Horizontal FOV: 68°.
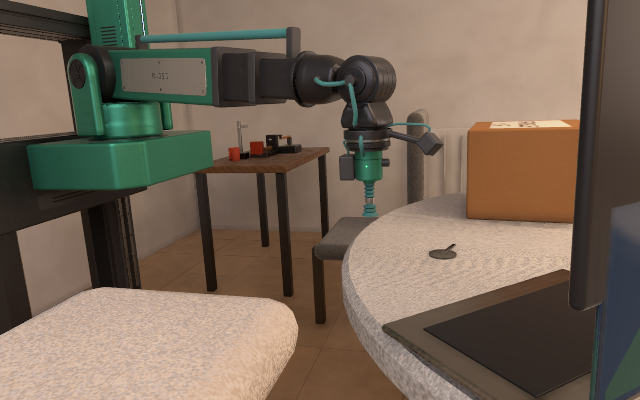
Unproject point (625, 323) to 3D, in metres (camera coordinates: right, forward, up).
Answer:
(0.291, 0.450, -0.118)

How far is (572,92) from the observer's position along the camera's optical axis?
3.39 m

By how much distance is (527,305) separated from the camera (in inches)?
29.05

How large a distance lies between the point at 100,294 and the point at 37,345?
14.0 cm

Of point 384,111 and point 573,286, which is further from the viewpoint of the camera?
point 384,111

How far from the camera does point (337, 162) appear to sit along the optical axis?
3946 millimetres

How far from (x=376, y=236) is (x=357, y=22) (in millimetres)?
2874

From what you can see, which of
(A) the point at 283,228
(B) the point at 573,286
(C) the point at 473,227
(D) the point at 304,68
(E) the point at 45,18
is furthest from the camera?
(A) the point at 283,228

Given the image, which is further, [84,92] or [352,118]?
[84,92]

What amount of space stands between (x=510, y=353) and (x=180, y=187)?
382.3cm

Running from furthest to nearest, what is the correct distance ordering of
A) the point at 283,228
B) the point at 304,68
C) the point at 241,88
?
the point at 283,228
the point at 241,88
the point at 304,68

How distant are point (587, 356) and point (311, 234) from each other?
3495 millimetres

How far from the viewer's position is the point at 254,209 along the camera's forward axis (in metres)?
4.24

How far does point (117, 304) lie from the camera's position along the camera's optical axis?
2.041 feet

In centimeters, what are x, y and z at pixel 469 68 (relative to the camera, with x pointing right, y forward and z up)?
(111.6, 353.0, 98.2)

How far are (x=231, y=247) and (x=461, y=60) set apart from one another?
228.6 cm

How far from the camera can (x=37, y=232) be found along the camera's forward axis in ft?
8.84

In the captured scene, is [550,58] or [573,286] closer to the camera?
[573,286]

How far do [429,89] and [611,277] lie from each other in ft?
11.12

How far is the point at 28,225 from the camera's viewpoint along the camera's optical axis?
3.052 feet

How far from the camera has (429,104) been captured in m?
3.66

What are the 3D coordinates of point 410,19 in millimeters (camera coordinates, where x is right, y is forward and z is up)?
(682, 3565, 1361)

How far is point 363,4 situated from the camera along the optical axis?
3.63m
